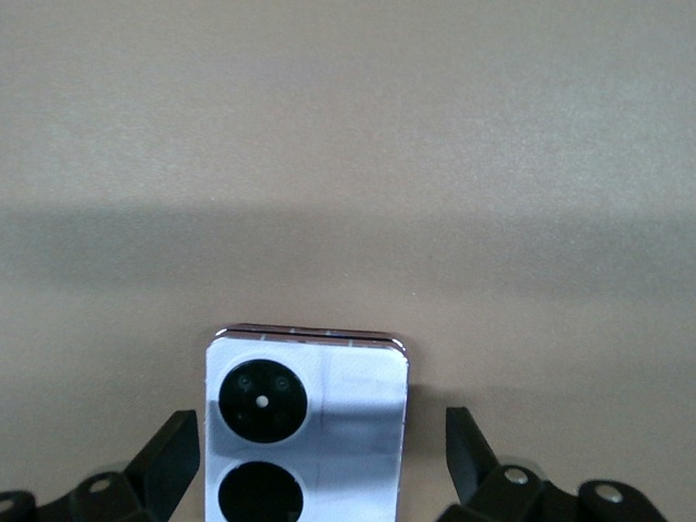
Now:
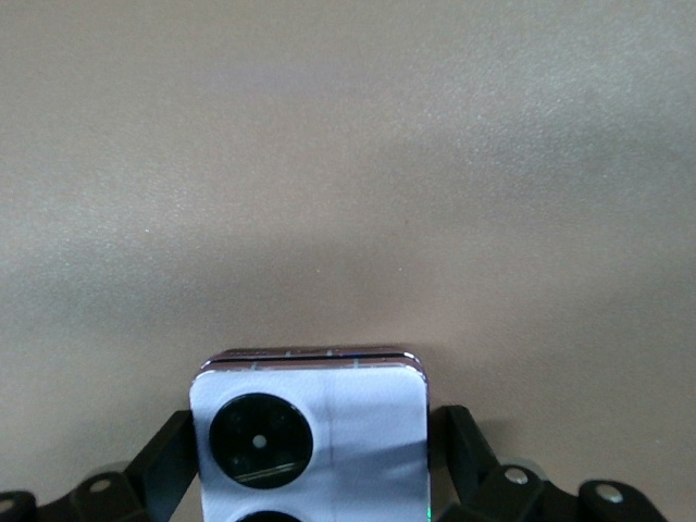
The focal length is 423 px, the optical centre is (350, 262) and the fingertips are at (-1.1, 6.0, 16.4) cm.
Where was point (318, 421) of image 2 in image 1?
[313, 388]
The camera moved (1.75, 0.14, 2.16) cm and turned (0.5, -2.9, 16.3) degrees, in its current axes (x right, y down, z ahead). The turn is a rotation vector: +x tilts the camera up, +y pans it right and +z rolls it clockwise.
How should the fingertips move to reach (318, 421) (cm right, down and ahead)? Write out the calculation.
Match in image 1: (313, 388)
Lens distortion: small
With the camera's turn undone = (313, 388) rotated by (-0.5, 2.9, -16.3) degrees = (372, 394)
Parallax in x = 372 - 318 = 54 px
Pixels from centre = 372 - 350 = 22 px
Depth = (focal length * move right - pixels from centre * move ahead) / parallax = (423 * 1.75 - 22 * 2.16) / 54 = (740.25 - 47.52) / 54 = 692.73 / 54 = 12.8 cm
Right of the camera = (x - centre x) * depth / focal length = (318 - 350) * 12.8 / 423 = -1.0 cm
Down from the camera = (y - centre y) * depth / focal length = (421 - 262) * 12.8 / 423 = 4.8 cm
Offset = (right, down, depth) - fingertips = (-1.0, 4.8, 12.8) - (-1.1, 6.0, 16.4) = (0.1, -1.2, -3.6) cm
Would closing now pinch that exact spot? maybe
